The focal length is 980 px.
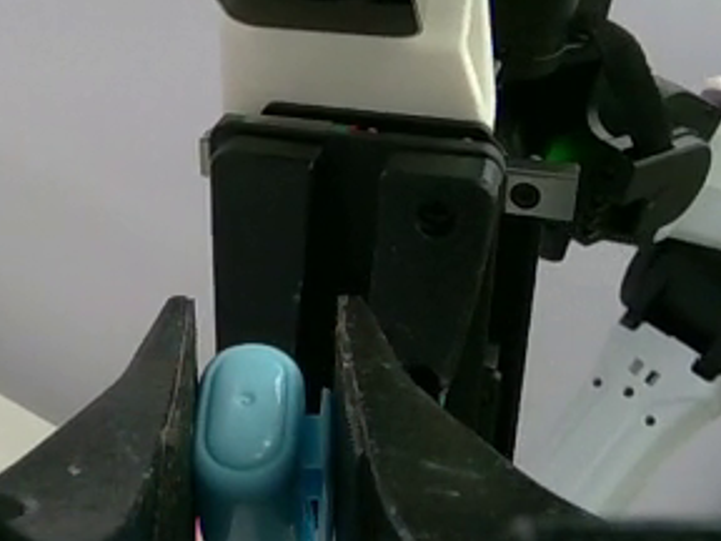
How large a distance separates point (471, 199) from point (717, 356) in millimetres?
387

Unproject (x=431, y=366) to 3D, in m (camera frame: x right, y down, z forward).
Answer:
(0.013, 0.018, 0.190)

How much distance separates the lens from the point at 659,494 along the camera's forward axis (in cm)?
86.6

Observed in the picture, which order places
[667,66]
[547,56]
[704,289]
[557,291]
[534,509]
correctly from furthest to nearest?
[557,291]
[667,66]
[704,289]
[547,56]
[534,509]

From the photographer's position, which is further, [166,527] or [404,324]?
[404,324]

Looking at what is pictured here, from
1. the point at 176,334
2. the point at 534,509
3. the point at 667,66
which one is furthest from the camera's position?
the point at 667,66

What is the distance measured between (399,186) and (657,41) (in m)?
0.641

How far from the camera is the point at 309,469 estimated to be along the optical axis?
0.409 feet

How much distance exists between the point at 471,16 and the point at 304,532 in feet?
0.353

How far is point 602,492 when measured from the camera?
1.801 feet

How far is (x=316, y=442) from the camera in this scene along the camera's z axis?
0.126 meters

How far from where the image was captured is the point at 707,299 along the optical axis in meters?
0.530

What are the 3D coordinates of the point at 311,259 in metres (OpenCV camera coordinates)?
(-0.010, -0.002, 0.194)

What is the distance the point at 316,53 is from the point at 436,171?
0.038m

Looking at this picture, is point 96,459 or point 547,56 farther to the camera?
point 547,56

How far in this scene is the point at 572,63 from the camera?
0.964 feet

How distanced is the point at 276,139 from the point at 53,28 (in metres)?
0.680

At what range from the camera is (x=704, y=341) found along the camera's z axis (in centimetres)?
53.7

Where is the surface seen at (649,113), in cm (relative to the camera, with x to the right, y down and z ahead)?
(8.9, -4.9, 31.0)

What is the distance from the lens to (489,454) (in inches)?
3.62

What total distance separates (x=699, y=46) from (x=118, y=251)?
1.650 ft

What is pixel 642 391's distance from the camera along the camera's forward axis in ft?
1.781

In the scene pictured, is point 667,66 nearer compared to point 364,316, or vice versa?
point 364,316
